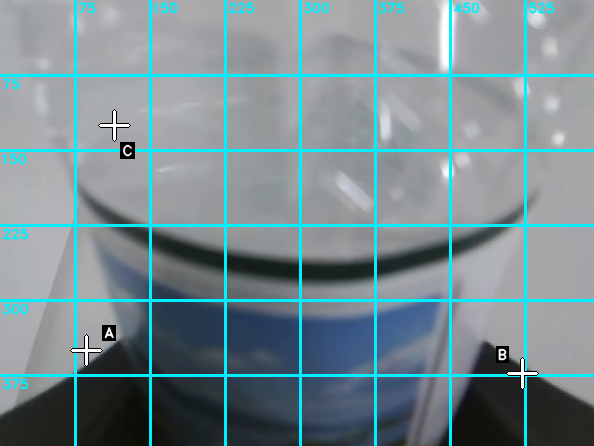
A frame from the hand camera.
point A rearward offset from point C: 10.8 centimetres
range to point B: 7.9 centimetres
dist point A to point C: 21.4 centimetres
